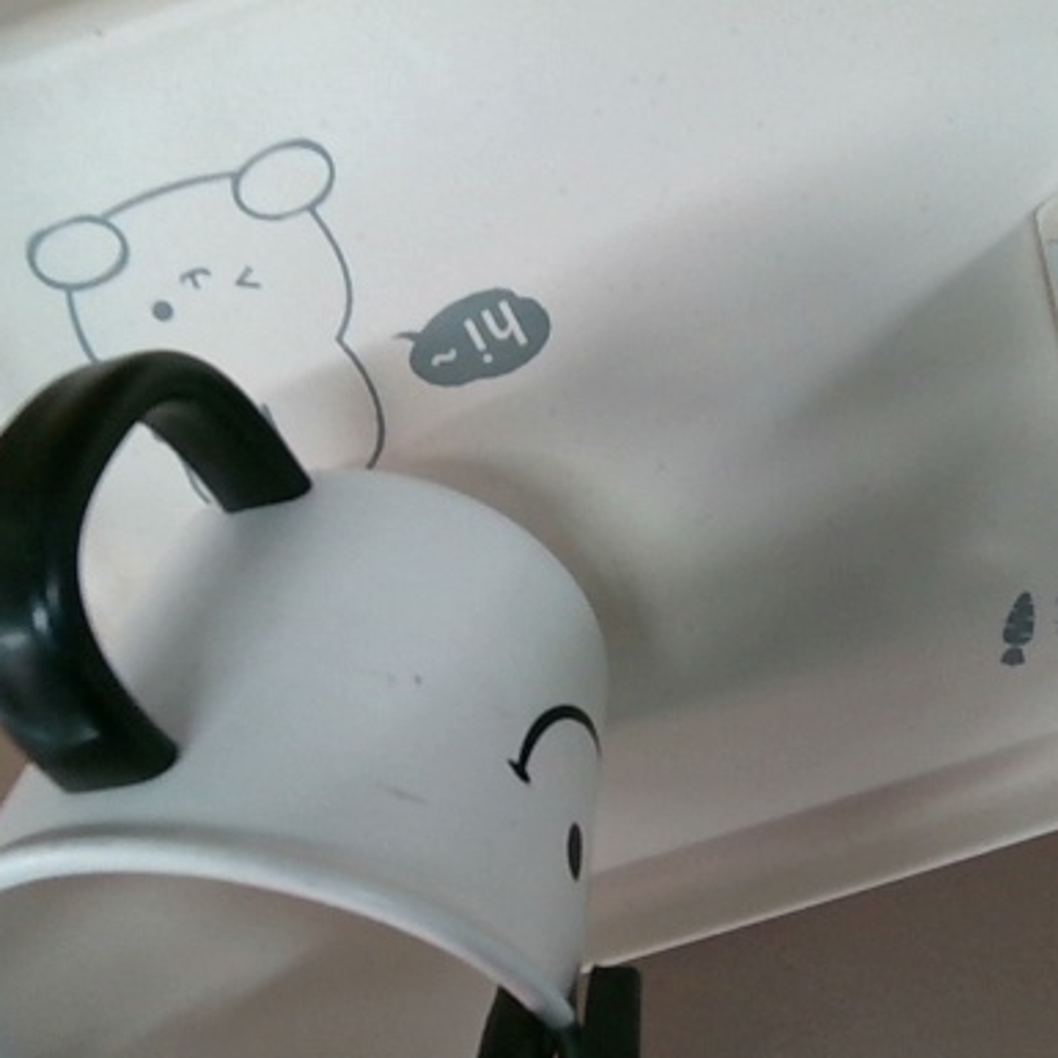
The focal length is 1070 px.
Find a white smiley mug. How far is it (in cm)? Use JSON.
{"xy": [273, 861], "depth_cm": 11.7}
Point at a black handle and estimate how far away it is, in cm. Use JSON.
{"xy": [15, 608], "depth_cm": 10.8}
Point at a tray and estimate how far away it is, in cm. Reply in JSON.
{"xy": [638, 251], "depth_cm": 20.3}
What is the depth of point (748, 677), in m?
0.237
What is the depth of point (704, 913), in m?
0.251
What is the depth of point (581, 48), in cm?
18.9
